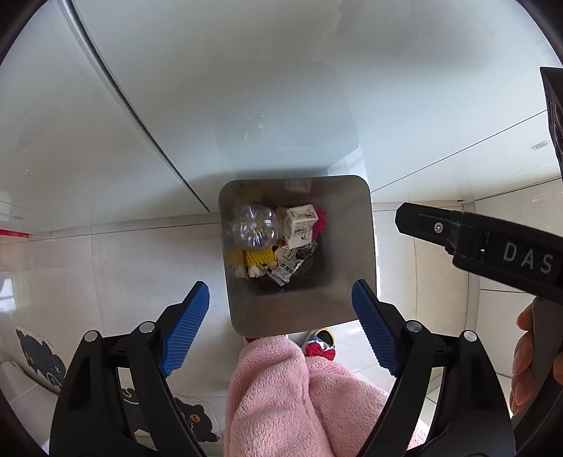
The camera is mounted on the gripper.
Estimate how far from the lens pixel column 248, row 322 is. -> 25.9 cm.
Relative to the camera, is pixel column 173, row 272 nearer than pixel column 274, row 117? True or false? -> False.
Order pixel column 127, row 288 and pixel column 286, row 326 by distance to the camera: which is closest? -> Pixel column 286, row 326.
